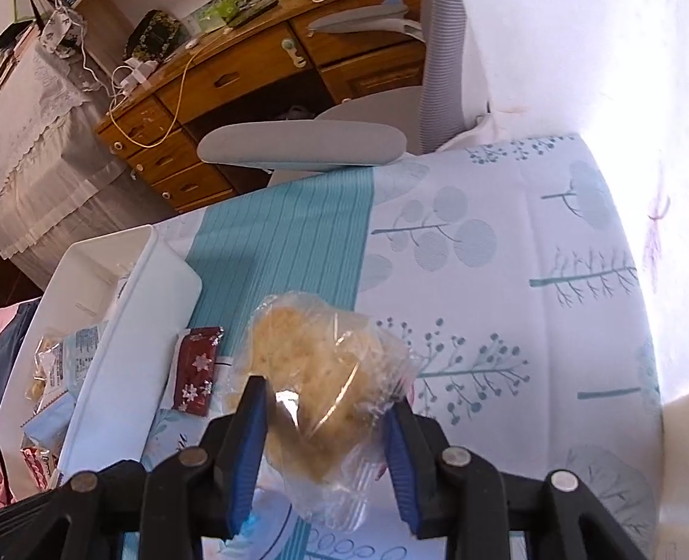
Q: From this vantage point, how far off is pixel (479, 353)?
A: About 22.3 cm.
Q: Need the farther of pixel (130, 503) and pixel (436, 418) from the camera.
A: Farther: pixel (436, 418)
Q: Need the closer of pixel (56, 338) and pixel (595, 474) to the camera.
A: The nearer one is pixel (595, 474).
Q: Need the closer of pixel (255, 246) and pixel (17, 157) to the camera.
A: pixel (255, 246)
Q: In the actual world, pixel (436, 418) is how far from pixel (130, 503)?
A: roughly 18.8 cm
